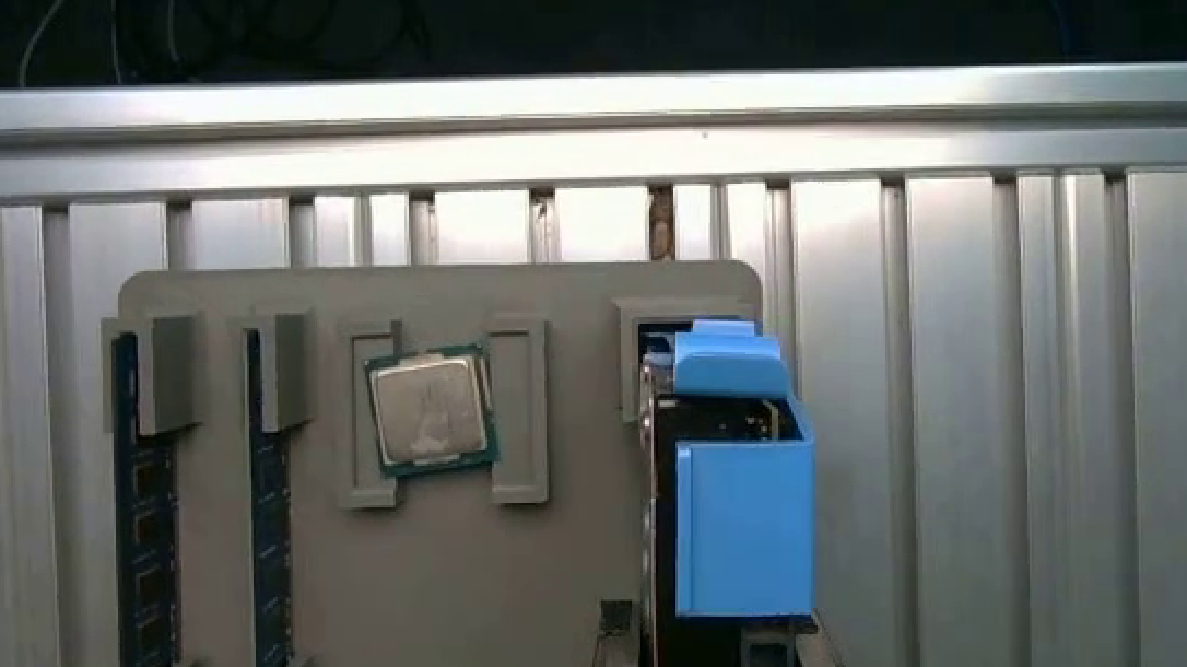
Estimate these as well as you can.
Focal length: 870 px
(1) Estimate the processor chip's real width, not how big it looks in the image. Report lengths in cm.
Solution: Approximately 3.6cm.
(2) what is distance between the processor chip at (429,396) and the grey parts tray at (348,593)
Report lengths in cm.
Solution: Roughly 7.4cm in a straight line.
